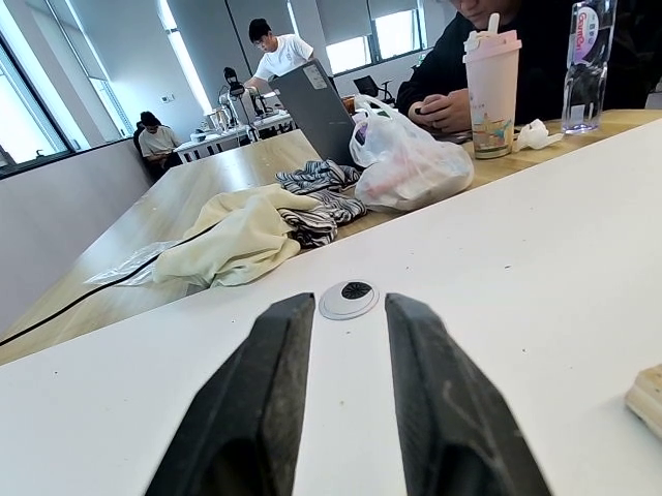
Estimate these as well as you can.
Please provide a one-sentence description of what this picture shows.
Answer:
A dark two-fingered gripper is positioned over a white surface in an office-like room, with a wooden table beyond it holding cloth, a plastic bag, a laptop and drink containers, and several people in the background.
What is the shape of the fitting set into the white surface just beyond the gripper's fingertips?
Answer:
The fitting is round.
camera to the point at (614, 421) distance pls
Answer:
15.8 centimeters
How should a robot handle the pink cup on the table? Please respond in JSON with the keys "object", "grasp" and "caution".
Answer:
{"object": "pink cup", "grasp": "Hold it around the sides of its body with gentle, even pressure.", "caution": "Keep it upright, as it may contain liquid, and take care around the person seated nearby."}
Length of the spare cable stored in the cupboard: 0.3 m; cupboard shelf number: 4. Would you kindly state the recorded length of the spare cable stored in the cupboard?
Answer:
It is 0.3 m.
